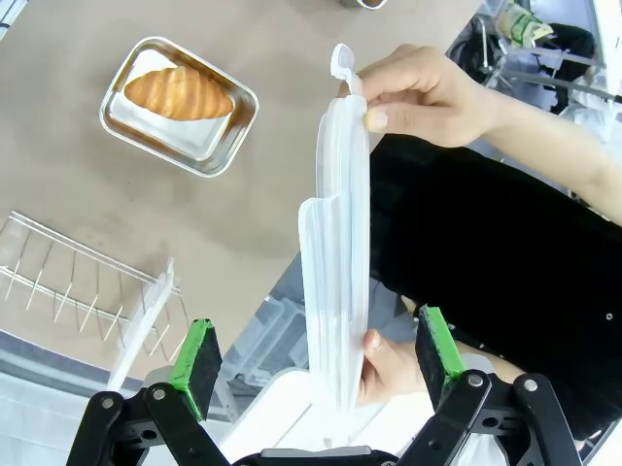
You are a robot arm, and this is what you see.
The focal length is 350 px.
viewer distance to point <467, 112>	0.23 m.
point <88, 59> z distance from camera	0.33 m.
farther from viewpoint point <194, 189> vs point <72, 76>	Point <194, 189>.
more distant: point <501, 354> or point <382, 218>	Point <382, 218>.
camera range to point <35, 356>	1.28 m.
